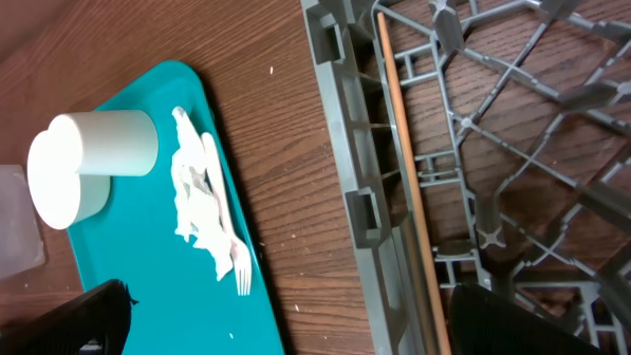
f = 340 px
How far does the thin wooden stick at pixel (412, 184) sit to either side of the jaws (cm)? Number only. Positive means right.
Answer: +8.4
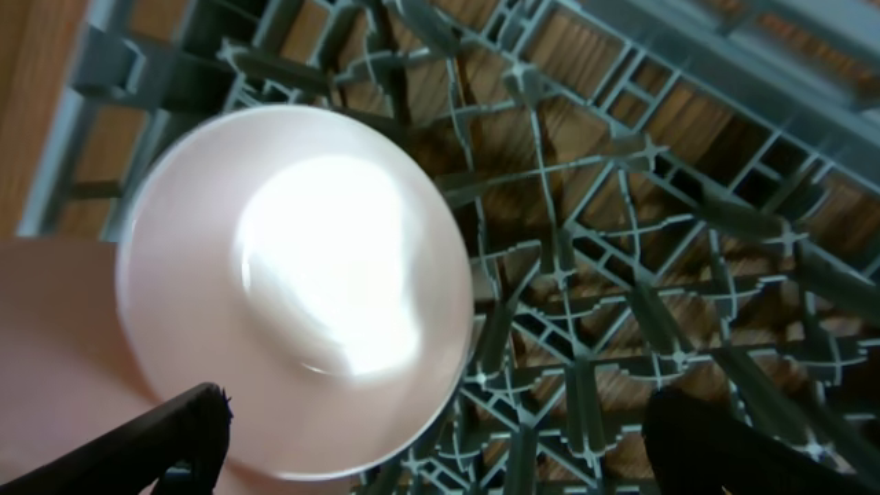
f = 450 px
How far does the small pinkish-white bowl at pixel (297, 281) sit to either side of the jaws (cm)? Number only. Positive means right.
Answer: -5.9
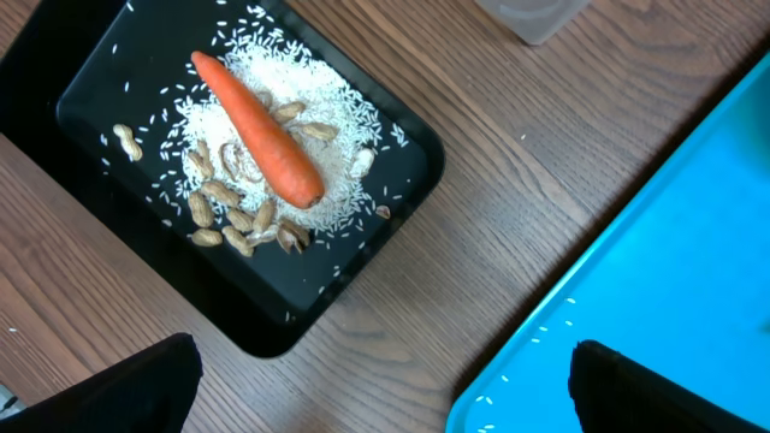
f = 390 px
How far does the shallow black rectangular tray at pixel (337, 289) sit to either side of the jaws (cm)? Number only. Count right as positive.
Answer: -3.4
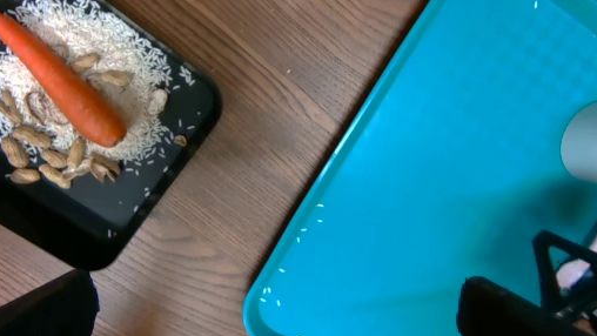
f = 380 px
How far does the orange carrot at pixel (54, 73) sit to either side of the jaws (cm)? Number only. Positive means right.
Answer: -16.4
